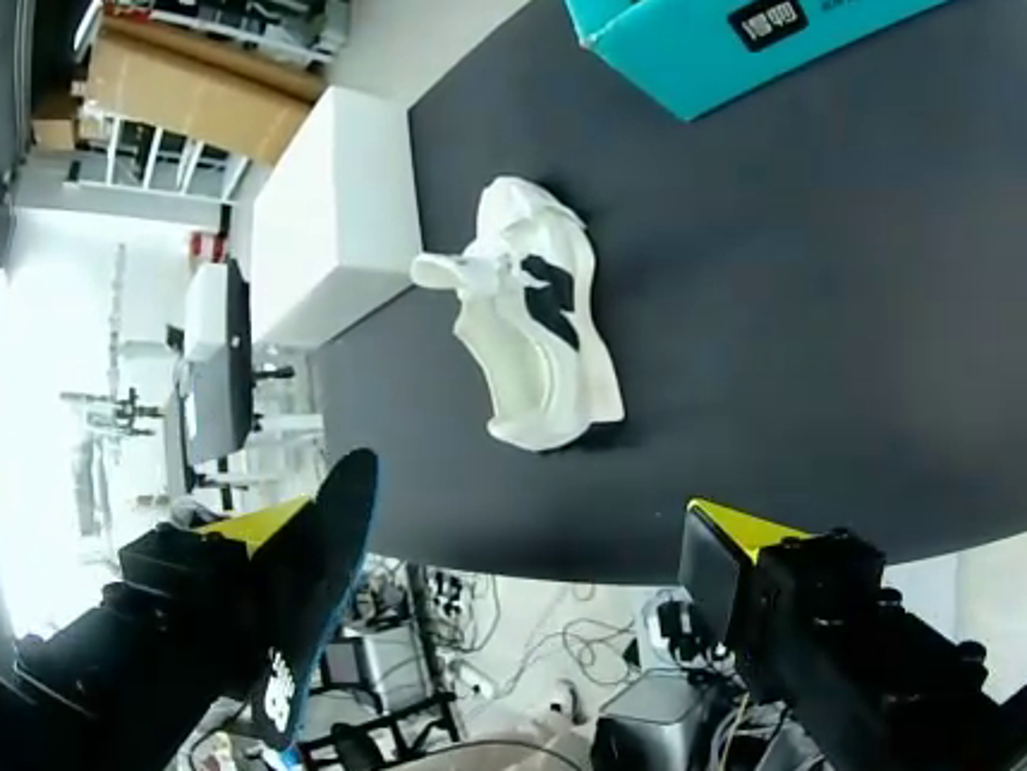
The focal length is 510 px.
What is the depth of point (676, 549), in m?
0.409
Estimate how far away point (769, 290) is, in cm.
36.6
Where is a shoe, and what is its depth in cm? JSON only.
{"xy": [520, 278], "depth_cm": 45.5}
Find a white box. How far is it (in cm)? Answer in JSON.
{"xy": [336, 214], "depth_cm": 61.6}
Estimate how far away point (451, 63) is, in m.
2.033
